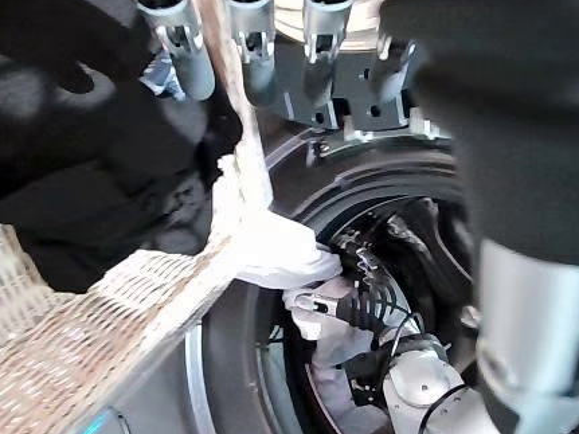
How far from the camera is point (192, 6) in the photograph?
0.120m

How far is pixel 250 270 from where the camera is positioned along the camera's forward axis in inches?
15.76

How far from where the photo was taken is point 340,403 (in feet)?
1.618

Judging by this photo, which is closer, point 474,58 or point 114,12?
point 474,58

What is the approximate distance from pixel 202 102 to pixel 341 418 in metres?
0.398

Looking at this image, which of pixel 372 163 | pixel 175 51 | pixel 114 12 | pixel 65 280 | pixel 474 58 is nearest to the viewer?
pixel 474 58

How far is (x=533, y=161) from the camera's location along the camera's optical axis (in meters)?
0.061

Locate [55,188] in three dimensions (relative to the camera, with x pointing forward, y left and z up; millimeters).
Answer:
(188, 107, 13)

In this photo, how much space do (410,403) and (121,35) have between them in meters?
0.304

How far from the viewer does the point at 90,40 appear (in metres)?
0.186

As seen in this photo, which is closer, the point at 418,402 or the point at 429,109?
the point at 429,109

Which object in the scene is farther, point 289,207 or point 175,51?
point 289,207

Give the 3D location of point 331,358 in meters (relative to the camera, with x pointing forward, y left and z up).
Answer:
(0.477, -0.046, -0.157)

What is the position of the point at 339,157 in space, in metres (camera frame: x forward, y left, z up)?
(0.441, -0.051, 0.062)

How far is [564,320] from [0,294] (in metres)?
0.279

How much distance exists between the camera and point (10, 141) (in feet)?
0.605

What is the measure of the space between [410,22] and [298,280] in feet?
1.295

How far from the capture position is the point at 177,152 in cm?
23.5

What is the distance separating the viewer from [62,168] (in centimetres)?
19.4

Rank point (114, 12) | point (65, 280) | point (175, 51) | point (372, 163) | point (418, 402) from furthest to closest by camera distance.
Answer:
point (372, 163) > point (418, 402) > point (65, 280) > point (114, 12) > point (175, 51)

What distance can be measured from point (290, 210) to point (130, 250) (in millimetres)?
222

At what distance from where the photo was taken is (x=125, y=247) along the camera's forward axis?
10.09 inches

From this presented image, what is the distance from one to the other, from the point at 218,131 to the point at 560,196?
0.227m
